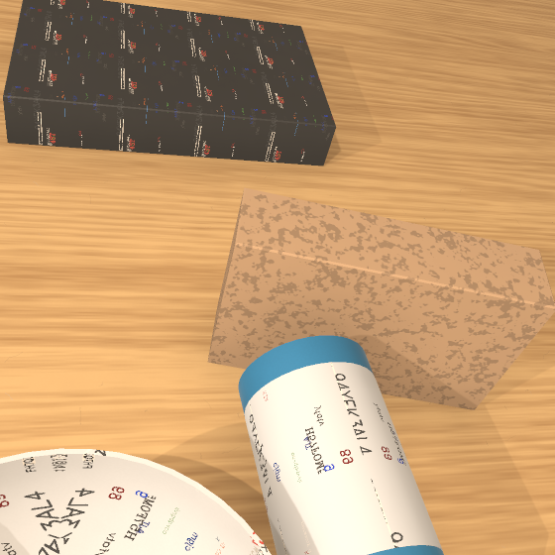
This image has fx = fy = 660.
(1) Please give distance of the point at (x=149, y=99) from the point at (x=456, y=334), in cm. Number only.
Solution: 26.0
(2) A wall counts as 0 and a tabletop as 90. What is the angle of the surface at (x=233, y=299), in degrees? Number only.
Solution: 0
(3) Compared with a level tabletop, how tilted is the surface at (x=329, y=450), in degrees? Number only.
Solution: 22
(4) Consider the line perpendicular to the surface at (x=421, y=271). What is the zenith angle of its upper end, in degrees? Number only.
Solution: 0
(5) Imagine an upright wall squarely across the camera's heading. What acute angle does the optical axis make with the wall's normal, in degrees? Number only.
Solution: 46
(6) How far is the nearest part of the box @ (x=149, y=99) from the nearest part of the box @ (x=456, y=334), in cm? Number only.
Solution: 13.9
